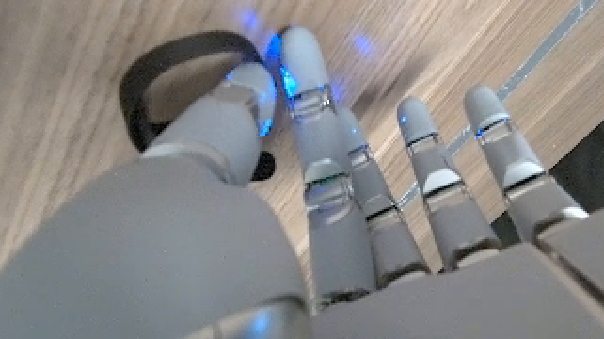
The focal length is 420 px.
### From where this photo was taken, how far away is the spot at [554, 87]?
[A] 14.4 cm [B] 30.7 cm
B

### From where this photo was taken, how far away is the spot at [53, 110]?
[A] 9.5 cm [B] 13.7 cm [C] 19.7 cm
B

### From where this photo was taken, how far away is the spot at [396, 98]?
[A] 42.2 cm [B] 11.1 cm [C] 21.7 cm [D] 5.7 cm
C

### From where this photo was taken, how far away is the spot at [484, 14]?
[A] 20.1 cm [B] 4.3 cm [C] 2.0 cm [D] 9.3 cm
A

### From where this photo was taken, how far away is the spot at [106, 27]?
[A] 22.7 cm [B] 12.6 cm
B

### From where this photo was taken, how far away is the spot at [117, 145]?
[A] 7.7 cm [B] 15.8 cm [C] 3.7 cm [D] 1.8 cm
B

